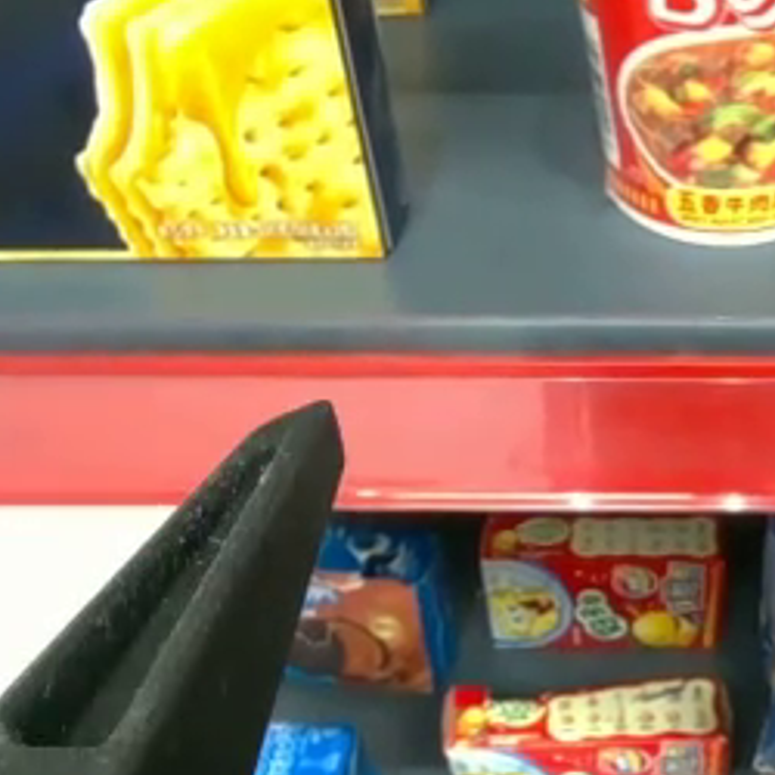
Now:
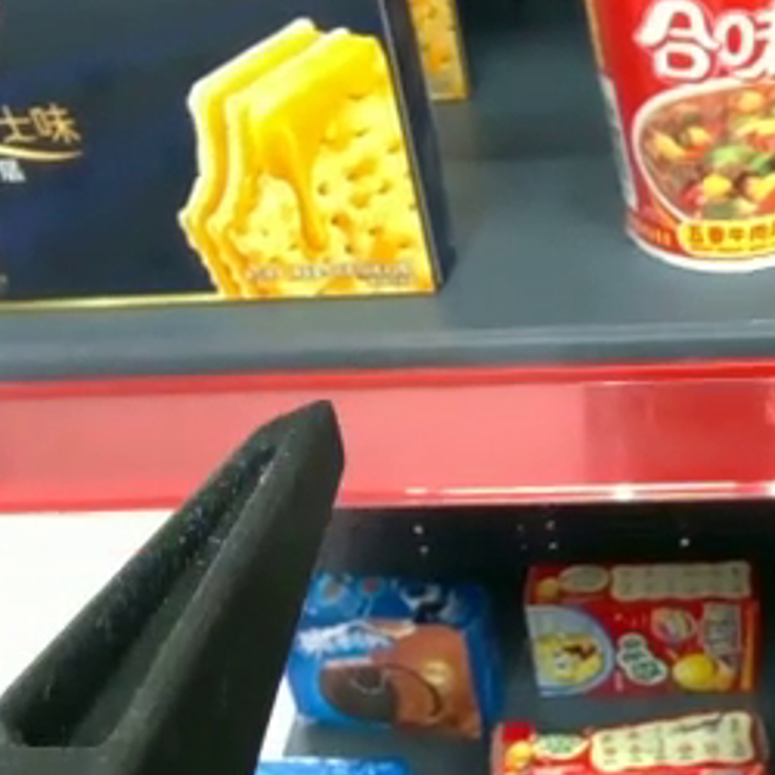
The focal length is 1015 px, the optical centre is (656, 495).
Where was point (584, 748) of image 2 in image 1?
[540, 716]
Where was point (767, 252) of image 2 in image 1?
[767, 225]
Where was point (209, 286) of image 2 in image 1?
[116, 243]
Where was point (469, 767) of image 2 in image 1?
[419, 725]
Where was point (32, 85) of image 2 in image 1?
out of view
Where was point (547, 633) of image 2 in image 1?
[502, 588]
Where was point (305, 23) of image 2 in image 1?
out of view
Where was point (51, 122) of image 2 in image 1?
out of view
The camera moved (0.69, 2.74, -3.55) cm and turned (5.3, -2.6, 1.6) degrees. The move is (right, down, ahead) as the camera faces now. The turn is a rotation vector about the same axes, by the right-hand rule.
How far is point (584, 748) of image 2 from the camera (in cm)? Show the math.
In image 1: (540, 716)
Lens distortion: small
Corrected for the turn = (540, 716) rotated by (-5.3, 2.6, -1.6) degrees = (592, 818)
Shift in y = 818 − 748 = 70 px
Pixels from centre = 818 − 495 = 323 px
Depth = (focal length × move down − pixels from centre × move ahead) / shift = (1015 × 2.74 − 323 × (-3.55)) / 70 = (2781.1 − (-1146.65)) / 70 = 3927.75 / 70 = 56.1 cm
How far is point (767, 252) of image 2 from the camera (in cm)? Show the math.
In image 1: (767, 225)
Lens distortion: small
Corrected for the turn = (767, 225) rotated by (-5.3, 2.6, -1.6) degrees = (805, 319)
Shift in y = 319 − 252 = 67 px
Pixels from centre = 319 − 495 = -176 px
Depth = (focal length × move down − pixels from centre × move ahead) / shift = (1015 × 2.74 − (-176) × (-3.55)) / 67 = (2781.1 − 624.8) / 67 = 2156.3 / 67 = 32.2 cm
